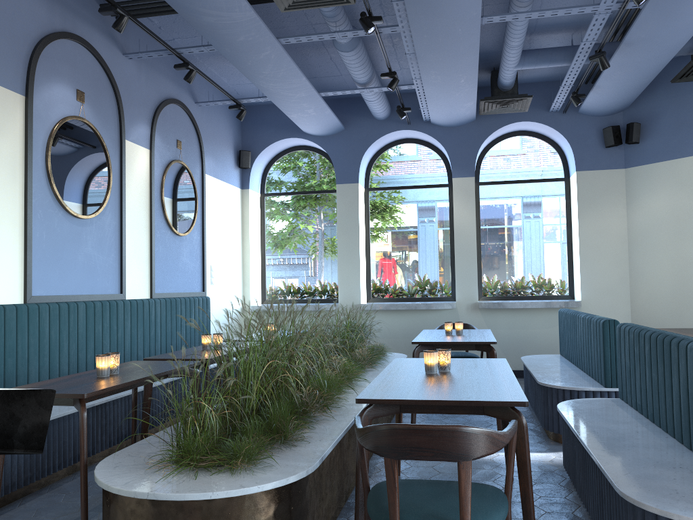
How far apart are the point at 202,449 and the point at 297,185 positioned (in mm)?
6820

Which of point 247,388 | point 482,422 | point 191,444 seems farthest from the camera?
point 482,422

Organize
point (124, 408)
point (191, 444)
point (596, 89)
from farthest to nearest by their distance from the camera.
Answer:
point (596, 89) > point (124, 408) > point (191, 444)

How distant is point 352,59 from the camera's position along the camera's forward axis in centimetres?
611

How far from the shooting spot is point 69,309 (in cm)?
476

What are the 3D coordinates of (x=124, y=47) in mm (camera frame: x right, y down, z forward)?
(-2137, -2046, 5788)

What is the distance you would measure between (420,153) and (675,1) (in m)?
4.36

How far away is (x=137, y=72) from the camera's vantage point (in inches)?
236

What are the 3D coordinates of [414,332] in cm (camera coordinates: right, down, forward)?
(92, 98, 816)

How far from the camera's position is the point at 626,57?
5.87m

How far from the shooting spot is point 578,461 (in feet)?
10.5

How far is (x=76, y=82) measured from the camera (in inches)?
199

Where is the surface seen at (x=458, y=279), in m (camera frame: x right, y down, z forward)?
(1.51, 0.26, 8.07)

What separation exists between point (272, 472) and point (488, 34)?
216 inches

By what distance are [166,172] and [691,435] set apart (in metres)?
5.43

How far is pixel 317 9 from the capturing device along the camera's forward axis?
578cm

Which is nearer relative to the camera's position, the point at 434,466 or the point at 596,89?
the point at 434,466

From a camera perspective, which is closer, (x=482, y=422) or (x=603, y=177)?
(x=482, y=422)

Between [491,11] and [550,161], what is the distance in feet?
10.0

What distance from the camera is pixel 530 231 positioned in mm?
8393

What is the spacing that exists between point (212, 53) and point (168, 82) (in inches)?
23.7

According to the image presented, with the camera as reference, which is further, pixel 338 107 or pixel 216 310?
pixel 338 107

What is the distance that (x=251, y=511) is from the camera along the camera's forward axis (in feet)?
7.53
